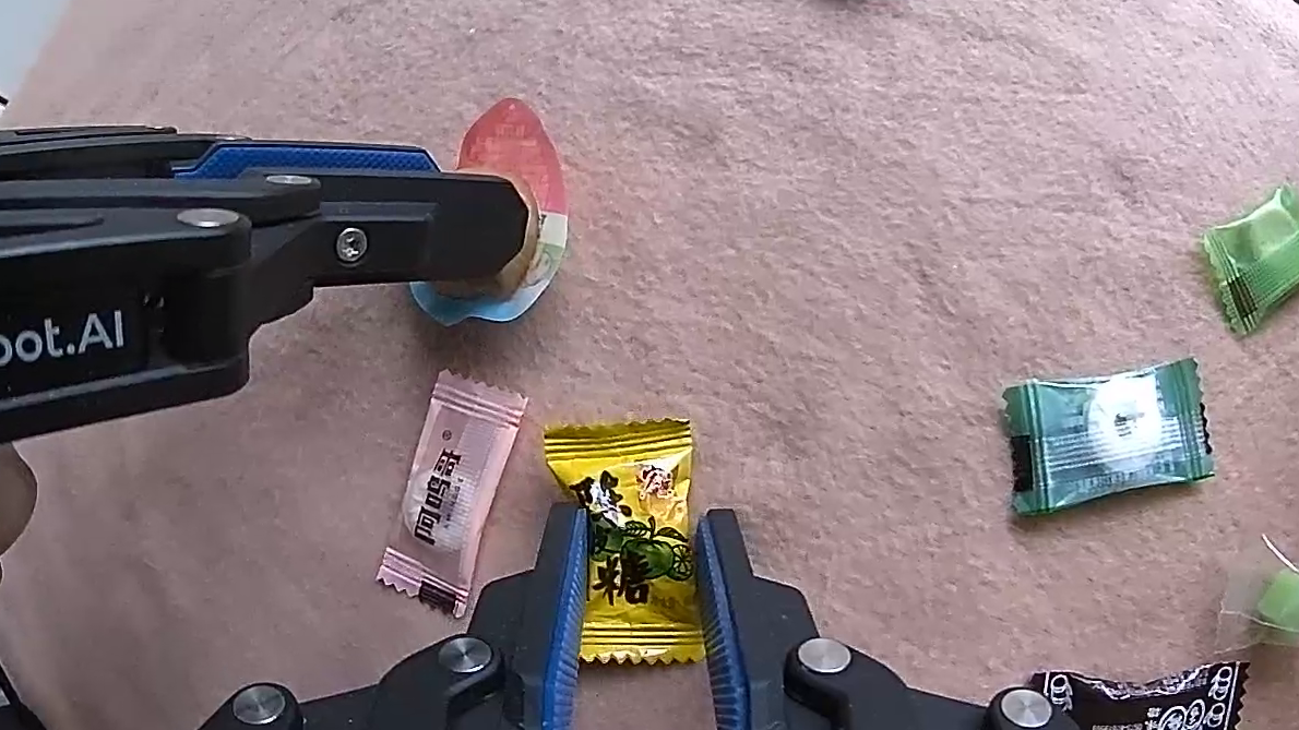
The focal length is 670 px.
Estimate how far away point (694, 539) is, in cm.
12.6
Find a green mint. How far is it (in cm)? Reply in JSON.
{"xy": [1110, 450], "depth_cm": 10.5}
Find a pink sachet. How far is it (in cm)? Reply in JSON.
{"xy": [452, 501], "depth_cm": 13.4}
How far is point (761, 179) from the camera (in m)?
0.141
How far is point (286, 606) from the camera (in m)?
0.144
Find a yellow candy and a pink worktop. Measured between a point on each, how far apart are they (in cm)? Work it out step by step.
Yellow candy: at (630, 541), depth ≈ 12.3 cm
Pink worktop: at (847, 192), depth ≈ 13.5 cm
Gap in the image plane ≈ 8.3 cm
Depth gap = 13.5 - 12.3 = 1.2 cm
Total distance = √(gap in the image plane² + depth gap²) = √(8.3² + 1.2²) = 8.4 cm
